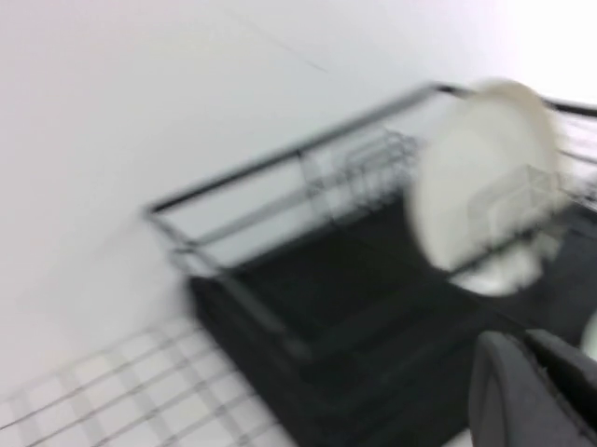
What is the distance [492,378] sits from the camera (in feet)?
0.33

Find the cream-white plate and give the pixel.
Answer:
(480, 178)

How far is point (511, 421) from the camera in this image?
8.3 centimetres

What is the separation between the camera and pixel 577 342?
1.524 feet

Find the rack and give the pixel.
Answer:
(309, 279)

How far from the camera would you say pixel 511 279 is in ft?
1.64

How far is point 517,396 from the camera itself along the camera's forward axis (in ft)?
0.29

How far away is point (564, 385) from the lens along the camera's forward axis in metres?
0.09
